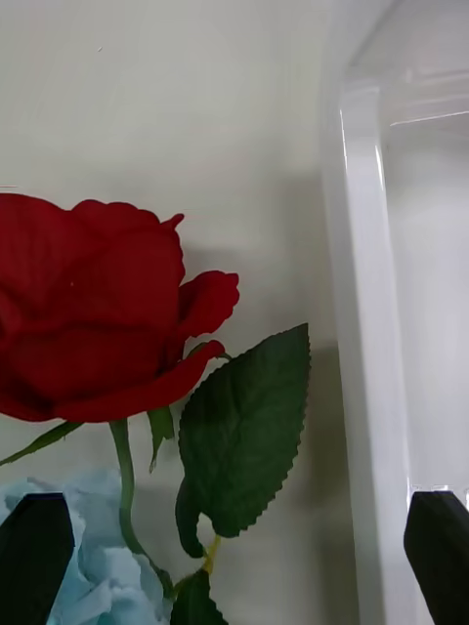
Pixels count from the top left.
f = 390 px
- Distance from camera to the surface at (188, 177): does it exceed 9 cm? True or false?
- True.
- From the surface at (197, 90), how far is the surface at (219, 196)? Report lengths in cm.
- About 4.5 cm apart.
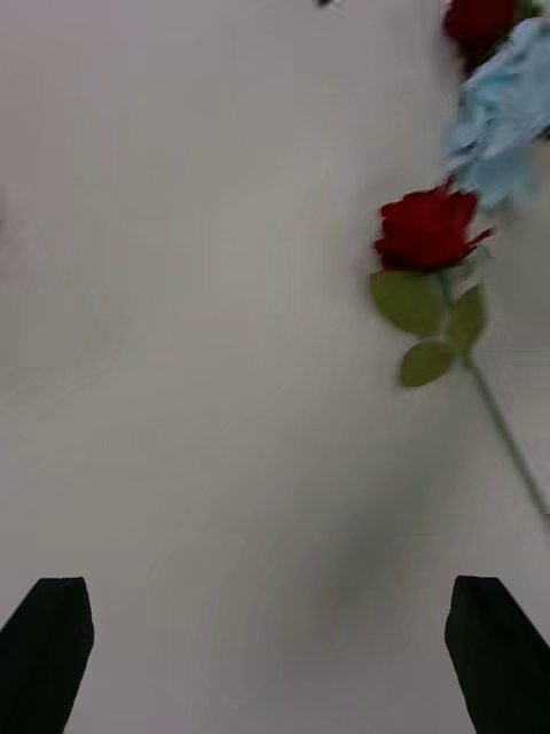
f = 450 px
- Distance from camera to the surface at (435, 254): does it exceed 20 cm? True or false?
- True.
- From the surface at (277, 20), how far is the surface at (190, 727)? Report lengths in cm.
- About 55.8 cm apart.
